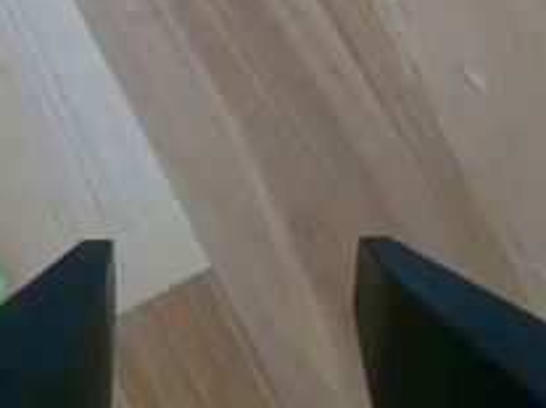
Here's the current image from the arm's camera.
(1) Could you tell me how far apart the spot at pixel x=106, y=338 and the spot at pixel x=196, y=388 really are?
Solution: 7.7 centimeters
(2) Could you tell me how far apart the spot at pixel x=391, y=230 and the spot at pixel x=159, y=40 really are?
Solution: 6.0 centimeters
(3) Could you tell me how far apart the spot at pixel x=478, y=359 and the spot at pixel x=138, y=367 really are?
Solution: 10.0 centimeters
